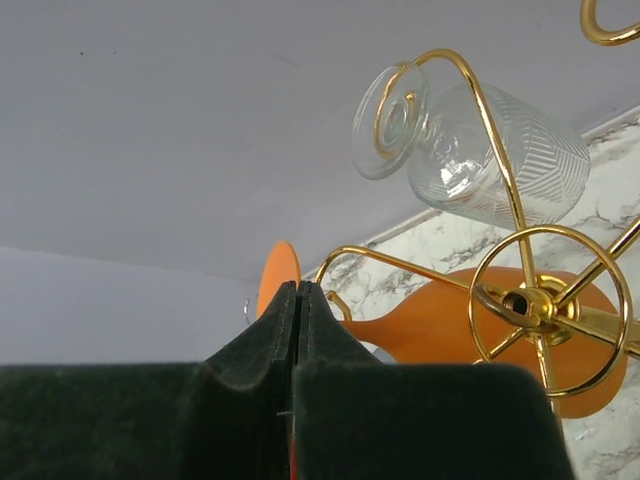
far object the point at <619, 402> vs the point at <439, 194> = the point at <619, 402>
camera range to the point at <221, 104> = 0.448m
the point at <36, 6> ↔ the point at <439, 194> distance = 0.360m
further back: the point at <36, 6> or the point at <253, 183> = the point at <253, 183>
the point at <409, 112> depth value = 0.185m
the point at <7, 223> range from camera = 0.689m
the point at <221, 104> → the point at <619, 402> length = 0.493m
